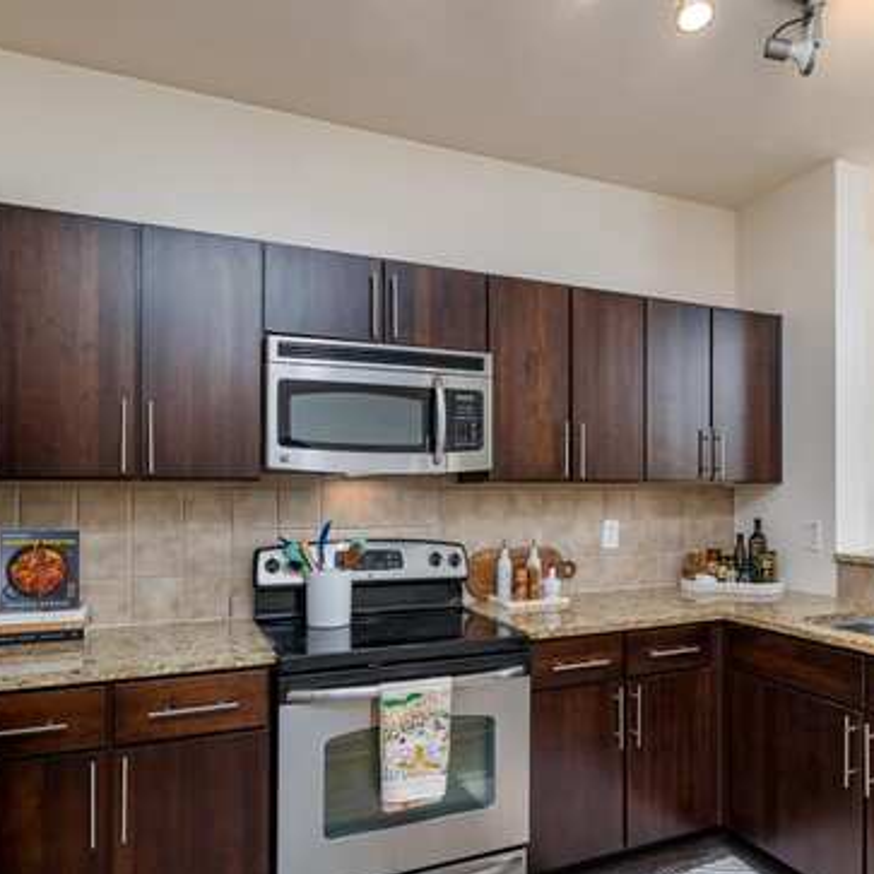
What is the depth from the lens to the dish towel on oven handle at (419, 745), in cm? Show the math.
Edge pixels: (413, 682), (413, 809)
True span parallel to the image plane ≈ 36.3 cm
Apparent span = 809 - 682 = 127 px
Focal length ≈ 750 px
Distance from the camera = focal length × true span / apparent span = 750 × 36.3 / 127 = 214.4 cm
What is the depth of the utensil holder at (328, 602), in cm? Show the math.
Edge pixels: (328, 568), (328, 629)
True span parallel to the image plane ≈ 19.6 cm
Apparent span = 629 - 568 = 61 px
Distance from the camera = focal length × true span / apparent span = 750 × 19.6 / 61 = 241.0 cm
